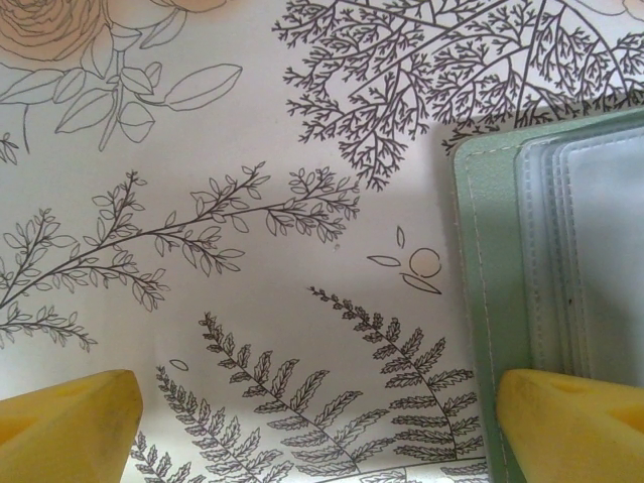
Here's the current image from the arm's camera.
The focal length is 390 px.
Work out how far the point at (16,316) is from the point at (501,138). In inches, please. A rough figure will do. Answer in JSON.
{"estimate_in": 5}

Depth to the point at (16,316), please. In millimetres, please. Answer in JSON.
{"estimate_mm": 106}

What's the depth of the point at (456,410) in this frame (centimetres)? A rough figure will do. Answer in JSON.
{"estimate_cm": 10}

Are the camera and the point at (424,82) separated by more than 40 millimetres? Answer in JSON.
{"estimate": true}

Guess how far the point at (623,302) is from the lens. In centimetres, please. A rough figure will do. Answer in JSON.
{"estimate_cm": 8}

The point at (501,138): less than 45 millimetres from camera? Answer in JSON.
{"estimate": false}

